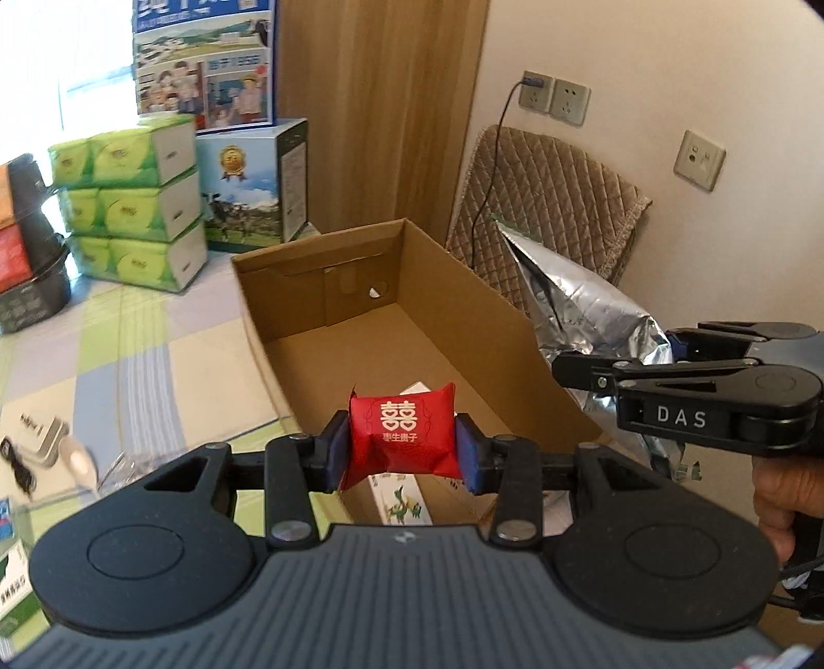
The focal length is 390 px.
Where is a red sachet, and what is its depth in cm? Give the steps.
Pixel: (405, 433)
Edges: (394, 396), (401, 473)
Size in the image = sqrt((401 - 394)**2 + (473 - 396)**2) = 77 px
Real size ~ 2.9 cm
Depth = focal length * real size / size in the image = 390 * 2.9 / 77 = 14.7 cm
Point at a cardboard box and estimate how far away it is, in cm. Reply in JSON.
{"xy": [373, 310], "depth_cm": 52.0}
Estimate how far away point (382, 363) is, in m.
0.452
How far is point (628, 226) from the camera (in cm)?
58.5
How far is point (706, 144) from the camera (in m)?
0.451
